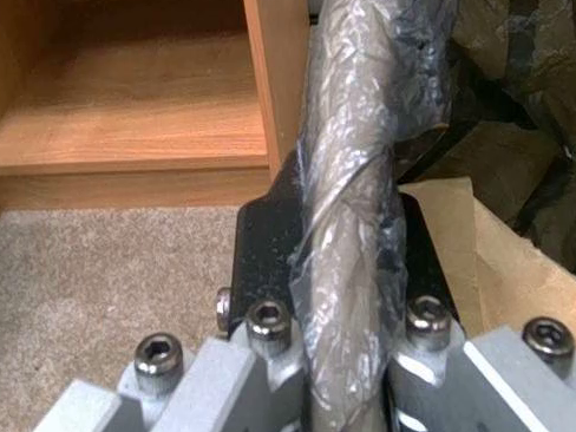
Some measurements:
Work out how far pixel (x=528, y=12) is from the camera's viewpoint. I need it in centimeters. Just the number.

20.0

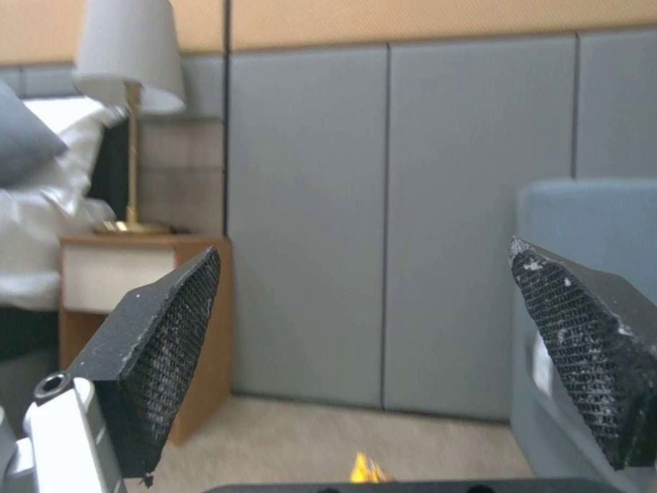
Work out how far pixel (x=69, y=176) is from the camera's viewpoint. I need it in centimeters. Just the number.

108.3

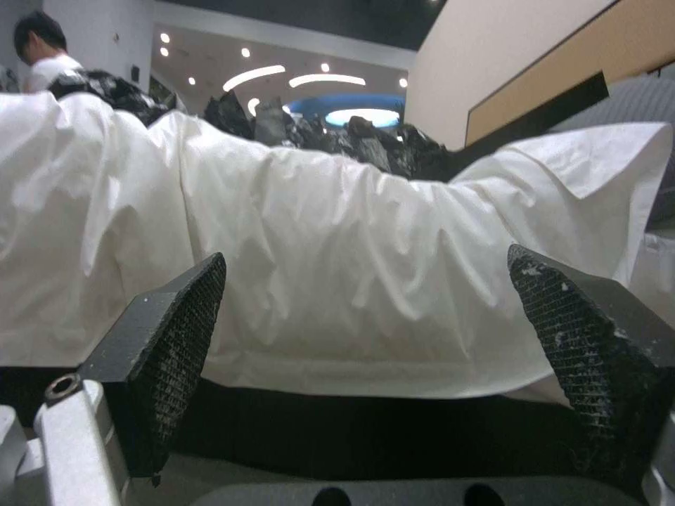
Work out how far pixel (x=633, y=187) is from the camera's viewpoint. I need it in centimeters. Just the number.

38.8

